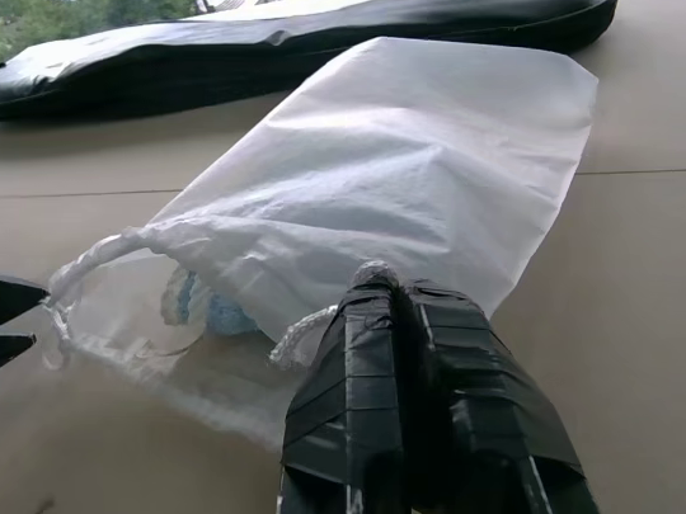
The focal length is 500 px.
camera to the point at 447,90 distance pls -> 236 mm.
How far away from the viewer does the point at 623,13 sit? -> 349 mm.
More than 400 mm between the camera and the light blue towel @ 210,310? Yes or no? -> No.
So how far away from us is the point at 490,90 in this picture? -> 236 mm.
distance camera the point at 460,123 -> 219 mm.
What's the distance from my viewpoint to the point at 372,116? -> 218 mm.
